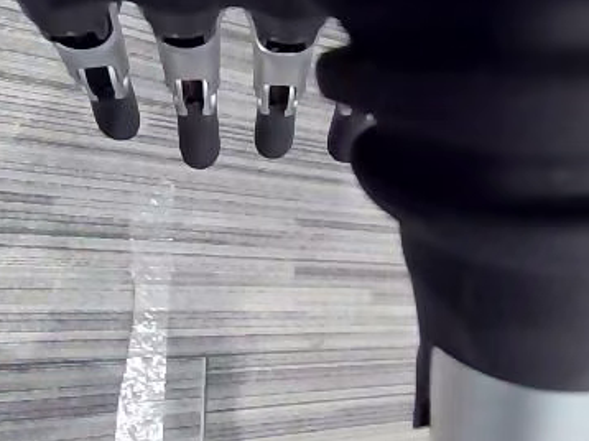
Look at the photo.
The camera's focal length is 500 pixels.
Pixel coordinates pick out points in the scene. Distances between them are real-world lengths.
Operator: Between point (171,232) and point (166,417), how far is it?
Robot: 225 millimetres
Operator: What distance separates point (487,415) from point (311,311)?
Robot: 658 millimetres
Operator: I need the depth offset of point (311,311) relative to point (560,369), please.
Robot: 657 millimetres
Operator: What's the distance from my viewpoint to point (487,415)?
Robot: 74 millimetres
Operator: From the camera's point of view, which is nearer: point (431,334) or point (88,227)?
Robot: point (431,334)
Operator: Can you tell if point (171,232) is more than 1000 millimetres away from the camera?
Robot: no
